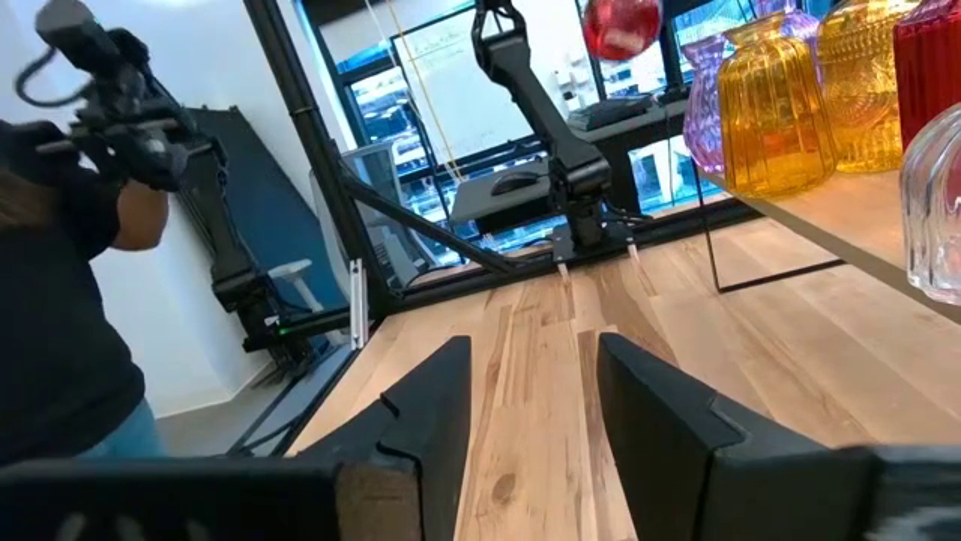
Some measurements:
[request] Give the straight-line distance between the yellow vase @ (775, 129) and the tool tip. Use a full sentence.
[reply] The gap from the gripper tips to the yellow vase @ (775, 129) is around 275 mm.
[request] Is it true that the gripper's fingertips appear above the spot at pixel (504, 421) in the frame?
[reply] Yes.
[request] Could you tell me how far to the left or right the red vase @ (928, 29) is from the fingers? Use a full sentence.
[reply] The side-to-side move that centers the gripper on the red vase @ (928, 29) is 179 mm right.
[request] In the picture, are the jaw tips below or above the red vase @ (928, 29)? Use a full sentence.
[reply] In the picture, the jaw tips are below the red vase @ (928, 29).
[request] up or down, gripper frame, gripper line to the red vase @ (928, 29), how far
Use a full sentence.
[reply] In the gripper's frame, the red vase @ (928, 29) sits relative to its pointing line, up or down, at 80 mm up.
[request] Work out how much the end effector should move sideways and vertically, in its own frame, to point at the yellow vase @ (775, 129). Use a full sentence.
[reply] In the tool frame, pointing the fingers straight at the yellow vase @ (775, 129) calls for a shift of 166 mm right and 33 mm up.
